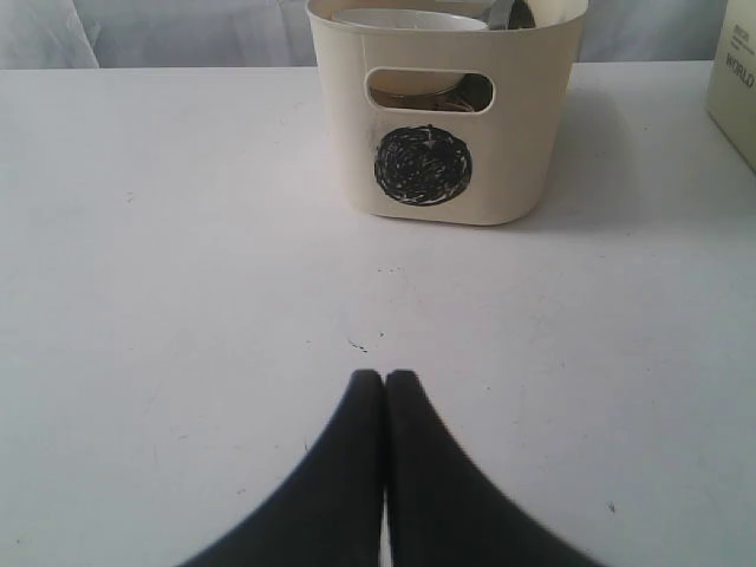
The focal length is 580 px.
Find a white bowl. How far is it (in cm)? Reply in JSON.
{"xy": [408, 83], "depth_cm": 37.8}
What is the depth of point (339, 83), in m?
0.368
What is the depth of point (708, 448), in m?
0.275
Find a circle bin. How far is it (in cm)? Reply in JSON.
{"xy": [468, 168], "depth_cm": 38.5}
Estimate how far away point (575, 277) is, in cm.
37.5
